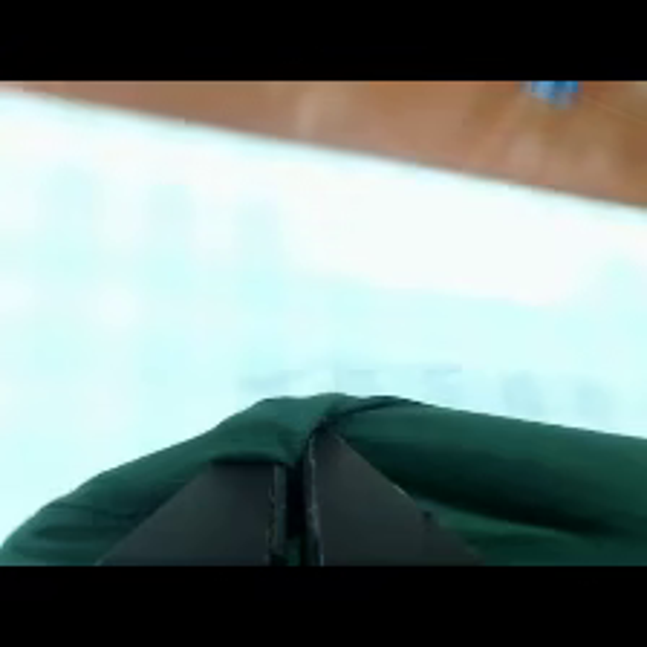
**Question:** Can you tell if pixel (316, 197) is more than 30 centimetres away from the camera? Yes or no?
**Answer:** Yes

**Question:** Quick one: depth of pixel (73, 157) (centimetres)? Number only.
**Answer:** 56.7

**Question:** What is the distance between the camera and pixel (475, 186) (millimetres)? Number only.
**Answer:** 713

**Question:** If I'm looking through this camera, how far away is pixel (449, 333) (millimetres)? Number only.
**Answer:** 617

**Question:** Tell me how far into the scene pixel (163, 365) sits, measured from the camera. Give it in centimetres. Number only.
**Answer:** 51.3

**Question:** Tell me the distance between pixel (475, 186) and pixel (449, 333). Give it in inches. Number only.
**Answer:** 7.3

